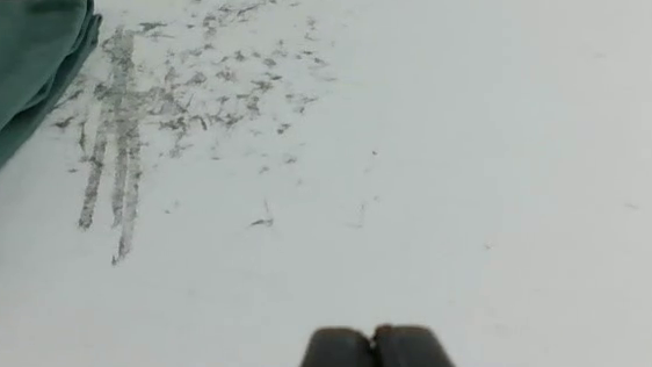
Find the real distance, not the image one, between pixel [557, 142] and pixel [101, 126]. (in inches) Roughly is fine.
7 inches
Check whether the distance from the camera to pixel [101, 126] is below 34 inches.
yep
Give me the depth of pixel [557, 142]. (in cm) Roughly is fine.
38 centimetres
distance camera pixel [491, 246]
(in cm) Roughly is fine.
34 centimetres
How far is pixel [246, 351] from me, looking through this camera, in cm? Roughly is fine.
31 centimetres
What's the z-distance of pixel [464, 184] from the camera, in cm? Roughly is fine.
36 centimetres
